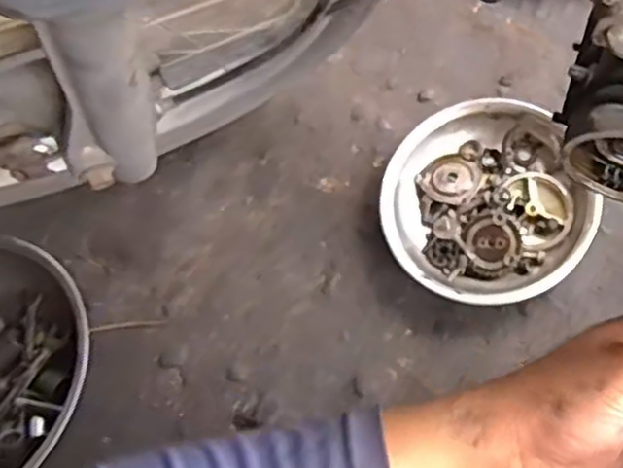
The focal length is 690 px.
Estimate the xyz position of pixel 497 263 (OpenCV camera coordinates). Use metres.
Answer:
(0.182, 0.029, 0.650)

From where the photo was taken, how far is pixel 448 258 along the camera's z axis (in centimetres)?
66.5

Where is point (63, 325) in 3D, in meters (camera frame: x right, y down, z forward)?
(-0.217, 0.086, 0.729)

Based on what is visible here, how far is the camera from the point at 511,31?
0.740m

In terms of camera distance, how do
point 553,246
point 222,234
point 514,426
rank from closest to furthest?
1. point 514,426
2. point 553,246
3. point 222,234

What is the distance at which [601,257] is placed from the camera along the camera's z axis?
0.639 meters

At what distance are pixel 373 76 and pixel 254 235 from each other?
220mm

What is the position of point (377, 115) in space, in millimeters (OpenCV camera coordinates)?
(77, -130, 761)

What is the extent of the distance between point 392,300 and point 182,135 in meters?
0.267

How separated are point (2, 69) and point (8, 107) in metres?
0.040

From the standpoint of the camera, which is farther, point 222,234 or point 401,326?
point 222,234

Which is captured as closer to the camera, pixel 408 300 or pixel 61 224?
pixel 408 300

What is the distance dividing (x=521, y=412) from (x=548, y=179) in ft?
1.394

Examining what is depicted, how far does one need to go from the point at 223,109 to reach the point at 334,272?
197mm

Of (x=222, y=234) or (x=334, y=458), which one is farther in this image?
(x=222, y=234)

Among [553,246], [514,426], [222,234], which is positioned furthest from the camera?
[222,234]

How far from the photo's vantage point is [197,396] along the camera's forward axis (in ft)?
2.335

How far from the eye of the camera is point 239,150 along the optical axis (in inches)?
31.17

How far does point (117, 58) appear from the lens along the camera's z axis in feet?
1.248

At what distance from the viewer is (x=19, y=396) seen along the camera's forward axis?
71.7 centimetres

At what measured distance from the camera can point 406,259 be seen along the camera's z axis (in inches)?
26.12

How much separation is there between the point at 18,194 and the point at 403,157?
1.200 ft

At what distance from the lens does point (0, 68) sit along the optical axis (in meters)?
0.470
